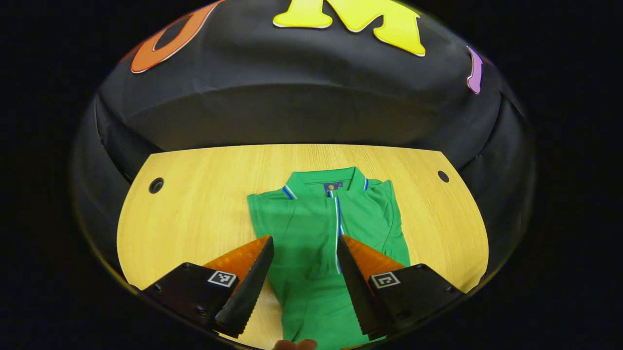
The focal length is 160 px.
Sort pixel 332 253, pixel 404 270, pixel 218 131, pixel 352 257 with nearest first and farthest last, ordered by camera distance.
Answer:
1. pixel 404 270
2. pixel 352 257
3. pixel 332 253
4. pixel 218 131

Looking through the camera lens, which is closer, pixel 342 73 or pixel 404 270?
pixel 404 270

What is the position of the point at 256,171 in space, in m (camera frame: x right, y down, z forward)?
(-0.112, -0.016, 0.312)

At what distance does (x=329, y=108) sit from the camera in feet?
1.01

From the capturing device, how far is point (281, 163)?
334 millimetres

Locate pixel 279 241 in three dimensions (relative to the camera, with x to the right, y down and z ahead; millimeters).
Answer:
(-46, 107, 209)

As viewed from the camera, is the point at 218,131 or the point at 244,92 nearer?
the point at 244,92

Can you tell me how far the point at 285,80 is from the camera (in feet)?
0.80

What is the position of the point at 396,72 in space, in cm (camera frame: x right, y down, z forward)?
(18.9, -26.3, 22.3)

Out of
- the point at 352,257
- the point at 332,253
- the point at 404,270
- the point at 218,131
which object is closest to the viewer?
the point at 404,270

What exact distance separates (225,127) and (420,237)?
50.9 cm

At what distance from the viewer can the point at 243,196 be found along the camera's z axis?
266 mm

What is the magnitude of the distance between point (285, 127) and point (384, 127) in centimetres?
25.7

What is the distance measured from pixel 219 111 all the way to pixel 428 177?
571 mm

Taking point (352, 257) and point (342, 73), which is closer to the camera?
point (352, 257)

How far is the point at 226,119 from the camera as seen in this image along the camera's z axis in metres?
0.29

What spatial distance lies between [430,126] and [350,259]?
1.667 feet

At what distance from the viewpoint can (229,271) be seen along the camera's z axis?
0.241 feet

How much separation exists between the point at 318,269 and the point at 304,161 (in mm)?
248

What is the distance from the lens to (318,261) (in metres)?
0.19

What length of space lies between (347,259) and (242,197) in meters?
0.22

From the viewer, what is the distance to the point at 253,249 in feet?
0.37

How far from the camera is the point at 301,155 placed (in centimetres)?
35.7
